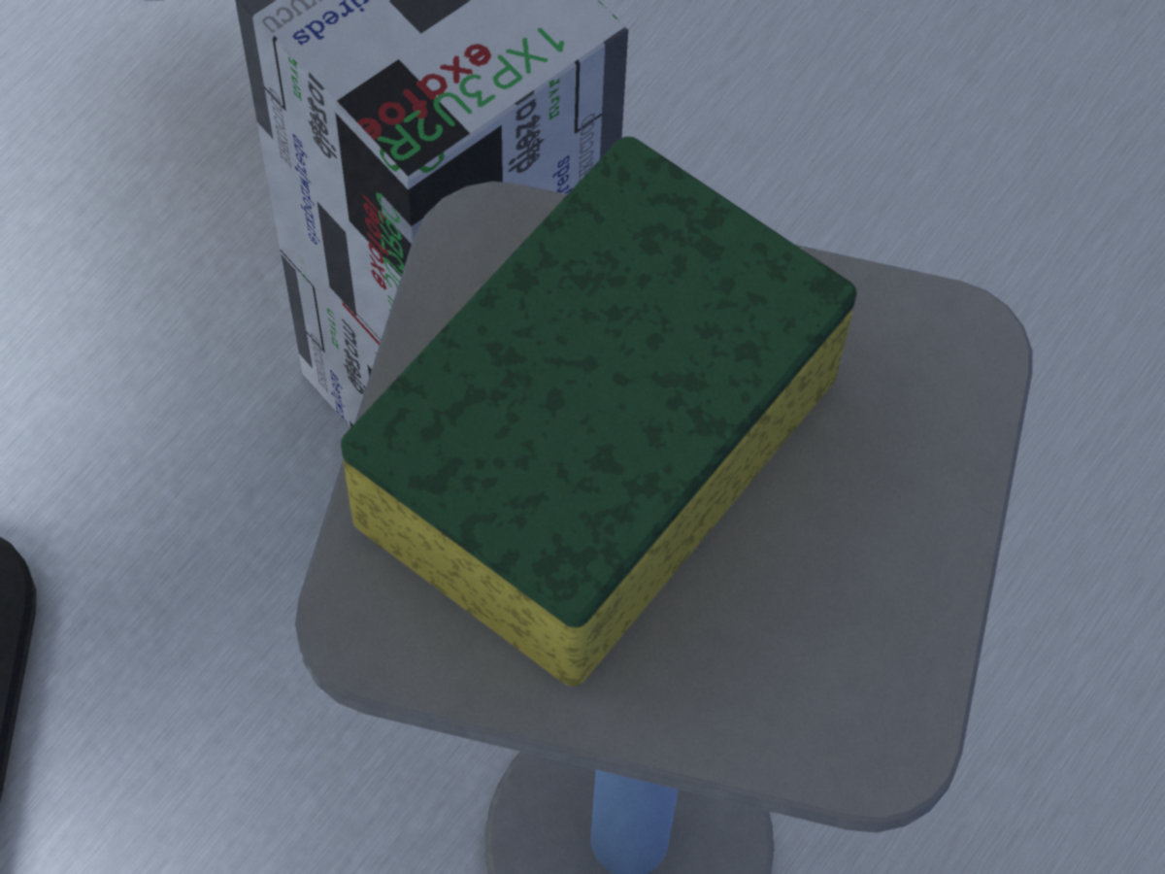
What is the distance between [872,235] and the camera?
2.767 feet

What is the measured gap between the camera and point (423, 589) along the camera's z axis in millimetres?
498

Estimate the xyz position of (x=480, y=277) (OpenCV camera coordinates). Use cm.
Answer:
(-2.2, -3.5, 53.0)

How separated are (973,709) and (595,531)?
33.6 cm

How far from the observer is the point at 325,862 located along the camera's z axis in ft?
2.438

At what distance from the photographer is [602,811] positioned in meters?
0.692

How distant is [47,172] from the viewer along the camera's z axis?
2.782ft

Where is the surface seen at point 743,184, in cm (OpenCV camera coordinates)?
(5.6, -8.8, 85.1)

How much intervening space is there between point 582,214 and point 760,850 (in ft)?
0.997

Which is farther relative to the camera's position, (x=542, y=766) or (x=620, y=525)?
(x=542, y=766)

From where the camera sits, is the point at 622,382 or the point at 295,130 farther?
the point at 295,130

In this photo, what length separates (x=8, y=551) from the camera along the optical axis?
0.775m

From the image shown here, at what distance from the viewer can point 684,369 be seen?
0.478 meters

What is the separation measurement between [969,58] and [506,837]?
33.2 centimetres

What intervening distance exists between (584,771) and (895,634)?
0.268 metres

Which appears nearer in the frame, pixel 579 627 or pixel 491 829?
pixel 579 627

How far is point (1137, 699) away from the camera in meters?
0.771

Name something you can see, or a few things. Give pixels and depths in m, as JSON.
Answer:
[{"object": "sponge", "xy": [597, 407], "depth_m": 0.474}]
